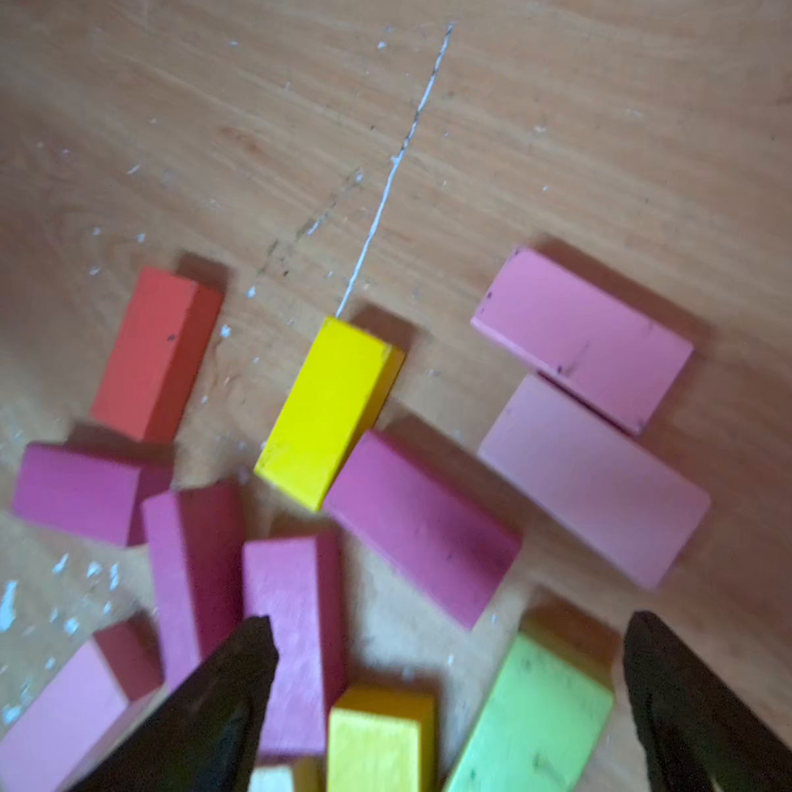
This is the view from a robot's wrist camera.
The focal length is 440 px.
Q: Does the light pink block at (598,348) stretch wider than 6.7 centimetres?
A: Nope
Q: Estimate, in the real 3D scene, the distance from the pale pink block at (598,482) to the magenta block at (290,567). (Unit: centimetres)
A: About 10 centimetres
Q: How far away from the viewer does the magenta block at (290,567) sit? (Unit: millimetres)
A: About 149 millimetres
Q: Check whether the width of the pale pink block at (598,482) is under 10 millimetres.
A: Nope
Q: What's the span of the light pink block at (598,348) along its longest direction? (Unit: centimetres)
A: About 6 centimetres
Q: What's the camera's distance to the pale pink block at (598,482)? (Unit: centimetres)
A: About 13 centimetres
